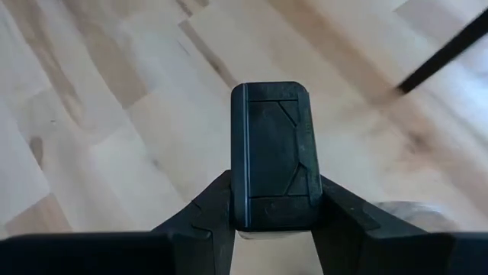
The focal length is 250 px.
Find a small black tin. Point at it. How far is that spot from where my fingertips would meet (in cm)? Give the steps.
Where the fingertips would meet: pixel (272, 181), depth: about 10.9 cm
Small black tin: pixel (271, 153), depth: about 8.6 cm
Ahead = object depth - fingertip depth = 8.6 - 10.9 = -2.3 cm
Right of the fingertips: about -0.3 cm
Down from the fingertips: about -1.4 cm
Total distance = sqrt(ahead^2 + right^2 + down^2) = sqrt((-2.3)^2 + (-0.3)^2 + (-1.4)^2) = 2.7 cm
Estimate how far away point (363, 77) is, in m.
0.223
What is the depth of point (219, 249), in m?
0.066
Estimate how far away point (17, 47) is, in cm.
25.3
